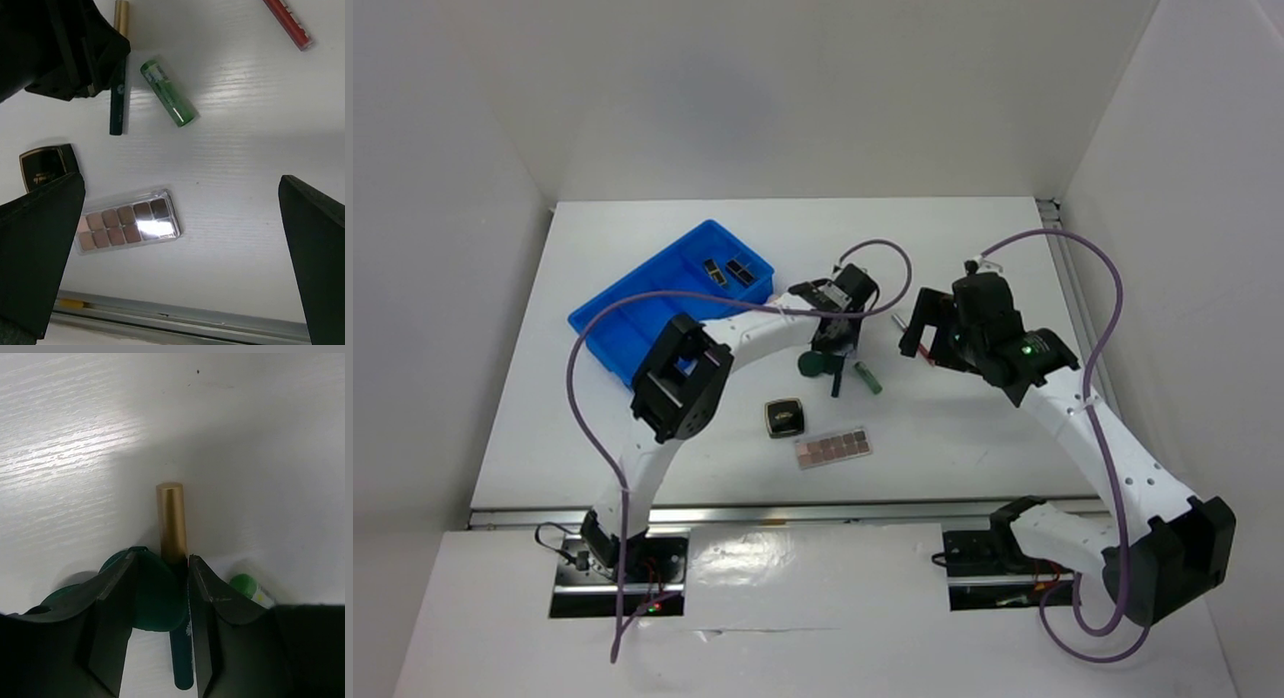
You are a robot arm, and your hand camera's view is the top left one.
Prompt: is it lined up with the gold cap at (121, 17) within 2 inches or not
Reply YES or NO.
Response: NO

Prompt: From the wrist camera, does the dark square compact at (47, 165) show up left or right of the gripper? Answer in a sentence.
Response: To bring the tool in line with the dark square compact at (47, 165), nudge it left.

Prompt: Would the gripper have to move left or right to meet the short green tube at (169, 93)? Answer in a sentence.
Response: For alignment with the short green tube at (169, 93), the direction of travel is left.

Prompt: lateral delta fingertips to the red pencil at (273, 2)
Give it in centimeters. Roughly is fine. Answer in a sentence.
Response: Measured sideways from the fingers, the position of the red pencil at (273, 2) is 7 centimeters to the right.

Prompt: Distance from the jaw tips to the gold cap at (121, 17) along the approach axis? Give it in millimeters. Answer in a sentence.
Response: Projected onto the approach axis, the distance from the fingertips to the gold cap at (121, 17) comes to 217 millimeters.

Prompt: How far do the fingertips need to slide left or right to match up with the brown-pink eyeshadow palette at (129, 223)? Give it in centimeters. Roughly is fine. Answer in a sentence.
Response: Centering the tool tip on the brown-pink eyeshadow palette at (129, 223) calls for a sideways translation of 6 centimeters to the left.

